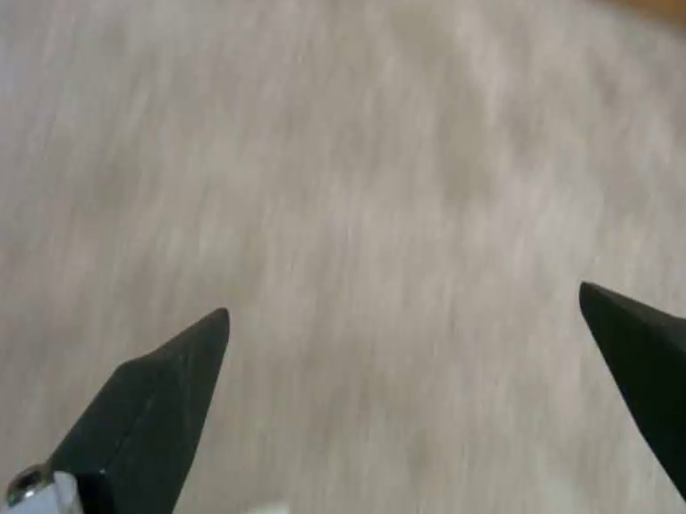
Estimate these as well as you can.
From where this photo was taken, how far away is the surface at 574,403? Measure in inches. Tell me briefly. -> Somewhere near 12.5 inches.
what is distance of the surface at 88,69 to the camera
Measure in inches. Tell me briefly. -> Around 10.4 inches.
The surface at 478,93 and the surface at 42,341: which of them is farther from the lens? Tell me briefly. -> Looks like the surface at 478,93.
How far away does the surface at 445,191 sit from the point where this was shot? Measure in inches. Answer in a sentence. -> That's 13.5 inches.
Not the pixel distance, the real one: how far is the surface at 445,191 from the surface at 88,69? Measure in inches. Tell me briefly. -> approx 9.6 inches
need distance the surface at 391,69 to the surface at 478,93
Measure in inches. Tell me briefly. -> About 3.6 inches apart.
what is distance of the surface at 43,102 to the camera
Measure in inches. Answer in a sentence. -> The depth is 9.7 inches.
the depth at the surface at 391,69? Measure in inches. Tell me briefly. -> Roughly 14.5 inches.
